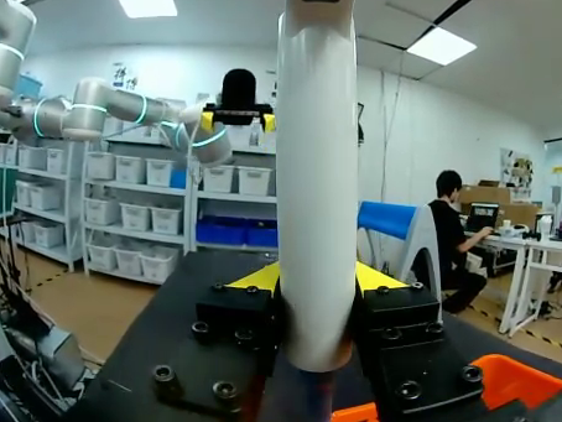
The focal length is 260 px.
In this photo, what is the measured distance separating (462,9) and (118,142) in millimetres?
3607

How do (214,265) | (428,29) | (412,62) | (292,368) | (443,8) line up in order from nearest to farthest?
(292,368) → (214,265) → (443,8) → (428,29) → (412,62)

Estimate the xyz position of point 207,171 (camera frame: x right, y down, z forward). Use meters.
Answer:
(-0.633, -0.320, 2.157)

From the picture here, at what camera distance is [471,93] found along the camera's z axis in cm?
286.8

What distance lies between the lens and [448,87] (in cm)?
288.1

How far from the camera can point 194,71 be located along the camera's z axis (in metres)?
2.528

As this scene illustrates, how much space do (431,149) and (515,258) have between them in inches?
81.51

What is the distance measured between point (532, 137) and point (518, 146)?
31.87 inches

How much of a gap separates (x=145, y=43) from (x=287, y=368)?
3454 millimetres

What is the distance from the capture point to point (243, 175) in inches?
86.00

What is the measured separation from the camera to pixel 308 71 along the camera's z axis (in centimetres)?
5.7

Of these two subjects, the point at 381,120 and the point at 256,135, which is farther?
the point at 381,120

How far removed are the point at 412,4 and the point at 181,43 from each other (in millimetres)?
2534

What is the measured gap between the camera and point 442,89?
115.61 inches

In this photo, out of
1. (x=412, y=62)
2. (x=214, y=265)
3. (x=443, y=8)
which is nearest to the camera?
(x=214, y=265)

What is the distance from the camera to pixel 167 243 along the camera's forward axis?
247.3cm

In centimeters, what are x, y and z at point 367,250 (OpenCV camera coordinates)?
(98.7, 48.3, 292.5)

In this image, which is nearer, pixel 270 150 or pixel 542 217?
pixel 270 150

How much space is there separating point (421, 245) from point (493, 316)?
211.8 centimetres

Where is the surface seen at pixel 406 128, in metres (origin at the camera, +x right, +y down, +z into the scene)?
(1.576, -1.023, 2.901)

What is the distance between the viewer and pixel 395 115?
2.871 m

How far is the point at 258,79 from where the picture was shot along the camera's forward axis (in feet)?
8.601

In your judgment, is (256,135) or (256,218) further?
(256,218)
